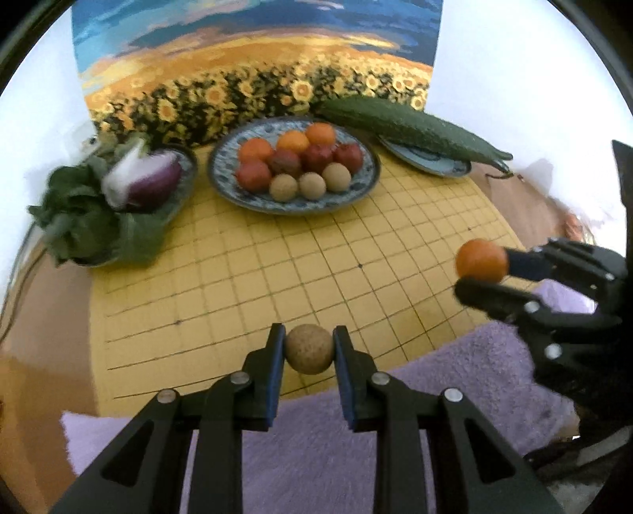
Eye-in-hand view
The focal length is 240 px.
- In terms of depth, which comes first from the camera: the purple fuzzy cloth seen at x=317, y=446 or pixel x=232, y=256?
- The purple fuzzy cloth seen at x=317, y=446
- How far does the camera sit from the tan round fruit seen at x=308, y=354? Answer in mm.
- Roughly 103 mm
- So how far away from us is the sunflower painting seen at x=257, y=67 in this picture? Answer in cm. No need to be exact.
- Roughly 21 cm
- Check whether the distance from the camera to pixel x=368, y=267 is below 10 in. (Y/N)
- Y
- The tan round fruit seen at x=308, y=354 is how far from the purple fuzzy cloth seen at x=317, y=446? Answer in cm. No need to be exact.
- Roughly 7 cm
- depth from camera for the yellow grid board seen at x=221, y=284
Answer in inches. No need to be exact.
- Roughly 7 in
